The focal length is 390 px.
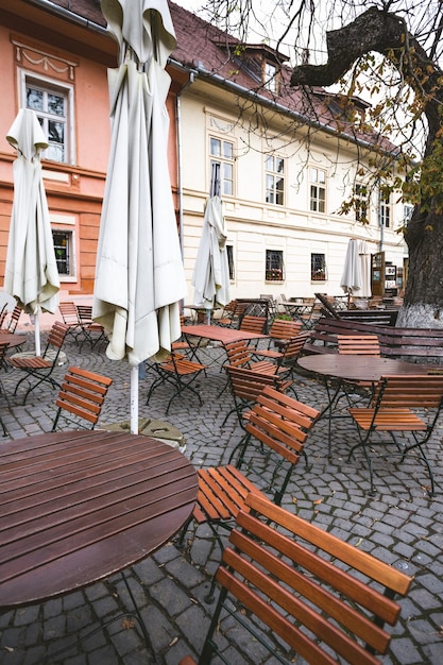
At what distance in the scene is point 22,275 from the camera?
223 inches

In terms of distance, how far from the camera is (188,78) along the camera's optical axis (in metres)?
12.0

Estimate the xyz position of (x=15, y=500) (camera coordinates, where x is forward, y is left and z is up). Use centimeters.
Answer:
(157, 84, -68)

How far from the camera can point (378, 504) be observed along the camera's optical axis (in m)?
2.83

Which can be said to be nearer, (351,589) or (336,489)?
(351,589)

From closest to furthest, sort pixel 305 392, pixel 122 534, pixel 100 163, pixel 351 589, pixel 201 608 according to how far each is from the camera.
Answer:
1. pixel 351 589
2. pixel 122 534
3. pixel 201 608
4. pixel 305 392
5. pixel 100 163

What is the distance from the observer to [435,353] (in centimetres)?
605

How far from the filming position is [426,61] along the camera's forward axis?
228 inches

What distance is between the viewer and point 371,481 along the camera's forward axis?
118 inches

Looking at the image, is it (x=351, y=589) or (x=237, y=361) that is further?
(x=237, y=361)

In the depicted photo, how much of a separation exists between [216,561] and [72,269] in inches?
391

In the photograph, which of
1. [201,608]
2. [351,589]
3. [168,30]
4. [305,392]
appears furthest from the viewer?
[305,392]

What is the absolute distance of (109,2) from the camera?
102 inches

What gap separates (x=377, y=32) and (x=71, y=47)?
8.39 metres

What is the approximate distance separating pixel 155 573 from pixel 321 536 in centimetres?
139

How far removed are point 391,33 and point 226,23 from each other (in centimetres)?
258

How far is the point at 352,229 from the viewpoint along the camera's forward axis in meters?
19.0

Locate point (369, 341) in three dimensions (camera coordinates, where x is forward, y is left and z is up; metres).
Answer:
(5.23, -2.00, -0.12)

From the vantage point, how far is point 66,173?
34.3 ft

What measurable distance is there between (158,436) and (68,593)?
7.48 ft

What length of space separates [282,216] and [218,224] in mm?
8608

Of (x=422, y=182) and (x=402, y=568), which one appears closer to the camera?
(x=402, y=568)

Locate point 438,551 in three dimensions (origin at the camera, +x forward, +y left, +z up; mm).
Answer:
(2334, -1306, -1322)
